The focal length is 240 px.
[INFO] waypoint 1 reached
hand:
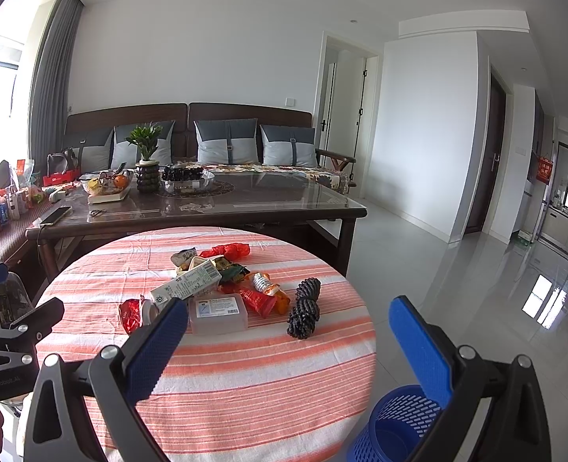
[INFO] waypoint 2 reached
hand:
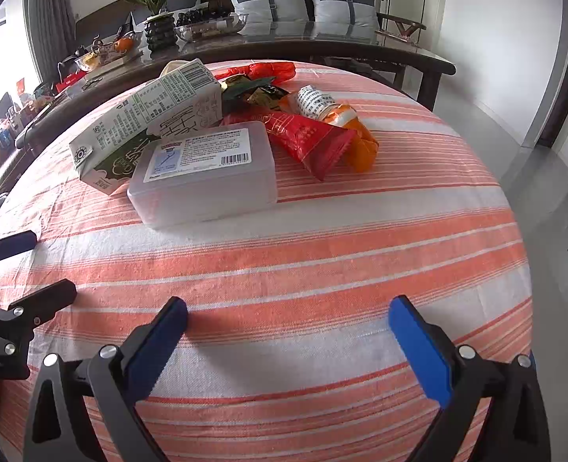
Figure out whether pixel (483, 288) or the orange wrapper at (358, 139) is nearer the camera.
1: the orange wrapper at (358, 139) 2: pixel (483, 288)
2: pixel (483, 288)
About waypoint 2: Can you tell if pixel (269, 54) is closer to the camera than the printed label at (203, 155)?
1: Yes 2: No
2: No
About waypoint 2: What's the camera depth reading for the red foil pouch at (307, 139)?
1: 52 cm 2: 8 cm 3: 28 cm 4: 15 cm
4: 15 cm
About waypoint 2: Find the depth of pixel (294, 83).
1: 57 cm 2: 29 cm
2: 29 cm
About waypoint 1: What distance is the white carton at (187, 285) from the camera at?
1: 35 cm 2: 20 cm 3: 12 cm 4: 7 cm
1: 35 cm
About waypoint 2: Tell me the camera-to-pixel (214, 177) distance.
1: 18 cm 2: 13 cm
2: 13 cm
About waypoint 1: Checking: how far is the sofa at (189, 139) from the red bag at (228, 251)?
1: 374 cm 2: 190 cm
2: 190 cm
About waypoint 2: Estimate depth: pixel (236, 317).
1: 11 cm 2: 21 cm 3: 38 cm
1: 11 cm
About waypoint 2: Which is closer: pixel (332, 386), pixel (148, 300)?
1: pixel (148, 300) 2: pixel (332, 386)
2: pixel (332, 386)
